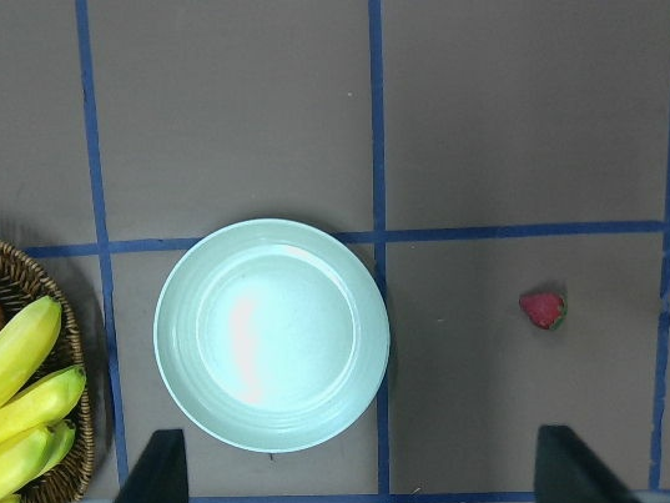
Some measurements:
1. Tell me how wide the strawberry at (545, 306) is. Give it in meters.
0.033 meters
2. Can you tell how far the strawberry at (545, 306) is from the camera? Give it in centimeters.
47.3 centimeters
